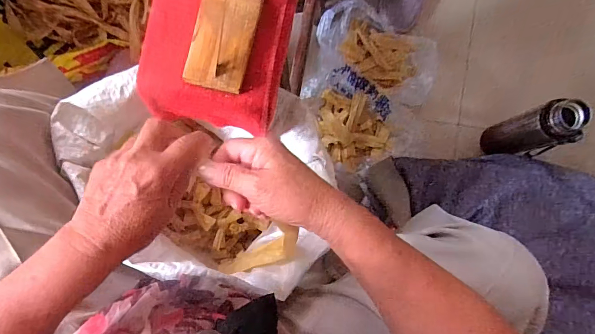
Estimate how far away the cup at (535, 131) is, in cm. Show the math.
Edges: (480, 149), (591, 111)
Physical span ≈ 23.0 cm
Apparent span = √((591 − 480)² + (149 − 111)²) = 117 px
Focal length ≈ 370 px
Distance from the camera = focal length × physical span / apparent span = 370 × 23.0 / 117 = 72.7 cm
